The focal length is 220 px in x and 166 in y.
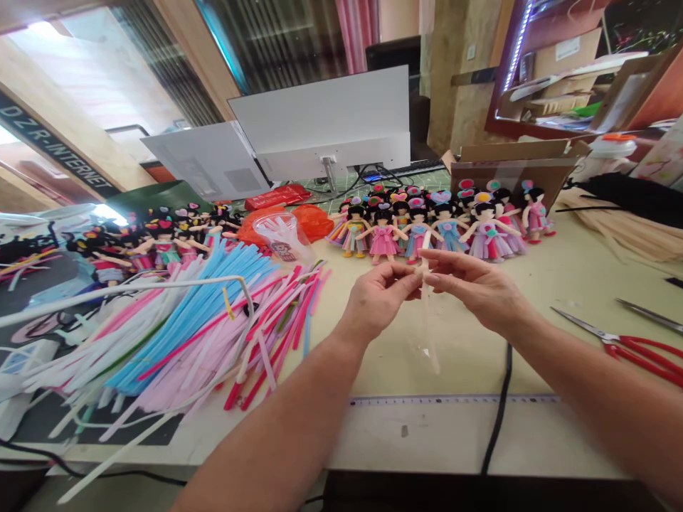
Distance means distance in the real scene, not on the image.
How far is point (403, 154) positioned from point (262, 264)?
0.674m

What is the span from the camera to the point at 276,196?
84.4 centimetres

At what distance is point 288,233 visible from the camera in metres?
0.487

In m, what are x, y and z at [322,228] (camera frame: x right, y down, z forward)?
(-0.048, -0.098, 0.601)

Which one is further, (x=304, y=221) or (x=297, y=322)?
(x=304, y=221)

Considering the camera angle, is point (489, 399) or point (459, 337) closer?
point (489, 399)

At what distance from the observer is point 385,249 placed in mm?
445

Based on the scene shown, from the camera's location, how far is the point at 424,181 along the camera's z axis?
79.9 centimetres

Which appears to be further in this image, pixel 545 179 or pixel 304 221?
pixel 304 221

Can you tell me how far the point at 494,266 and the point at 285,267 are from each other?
0.402 m

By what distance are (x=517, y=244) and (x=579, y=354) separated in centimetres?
29.1

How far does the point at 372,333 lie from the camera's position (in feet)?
0.748

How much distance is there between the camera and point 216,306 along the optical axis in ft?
1.199

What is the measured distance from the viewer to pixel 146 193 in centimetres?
81.2

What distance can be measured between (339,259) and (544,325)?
38.5 cm

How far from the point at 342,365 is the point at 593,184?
2.777 metres

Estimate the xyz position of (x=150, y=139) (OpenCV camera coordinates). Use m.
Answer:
(-0.648, -0.528, 0.815)

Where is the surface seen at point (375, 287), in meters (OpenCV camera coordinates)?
(0.038, 0.047, 0.246)

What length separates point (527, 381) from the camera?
24.9 cm

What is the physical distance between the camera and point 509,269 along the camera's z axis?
0.390 m

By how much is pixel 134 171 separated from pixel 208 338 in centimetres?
439.7

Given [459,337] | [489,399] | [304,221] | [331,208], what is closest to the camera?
[489,399]

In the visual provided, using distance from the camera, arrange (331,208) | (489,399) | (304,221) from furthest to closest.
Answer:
1. (331,208)
2. (304,221)
3. (489,399)
